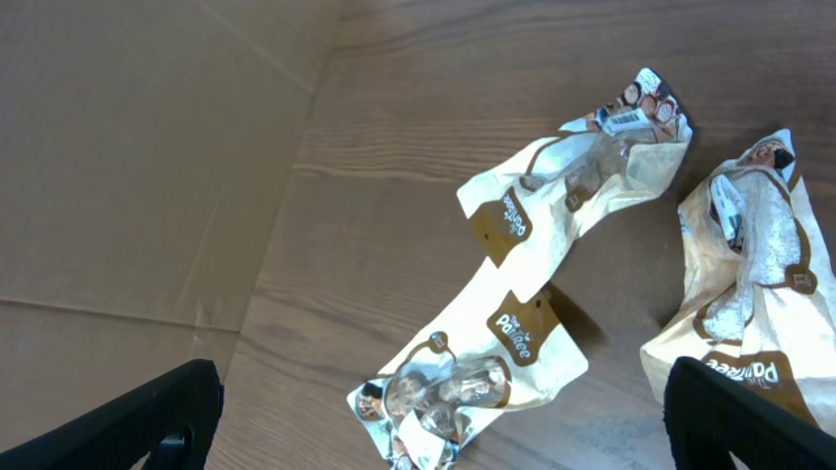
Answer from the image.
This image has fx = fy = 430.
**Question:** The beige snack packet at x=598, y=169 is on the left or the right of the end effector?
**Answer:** right

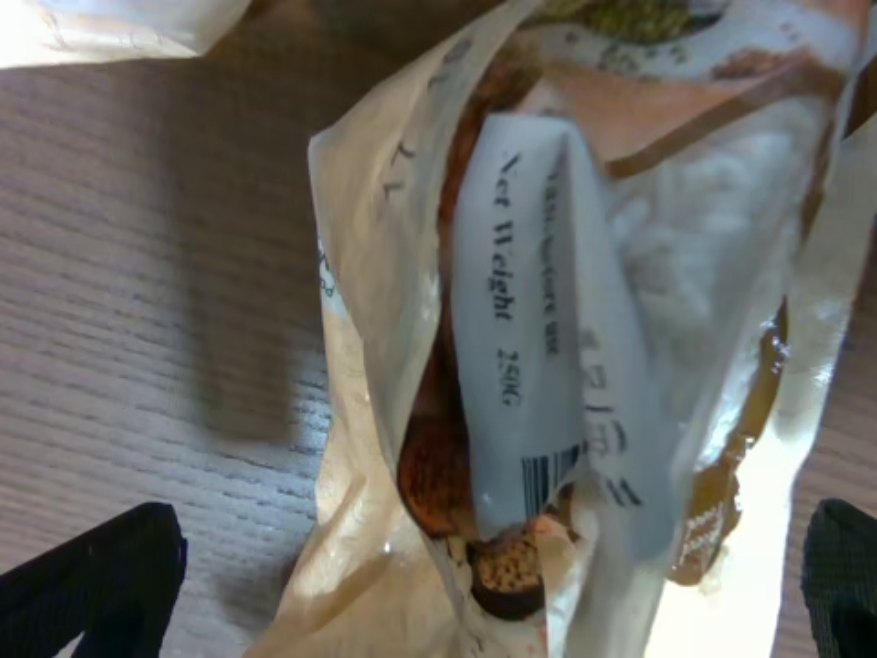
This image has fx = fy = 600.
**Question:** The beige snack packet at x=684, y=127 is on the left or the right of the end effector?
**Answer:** right

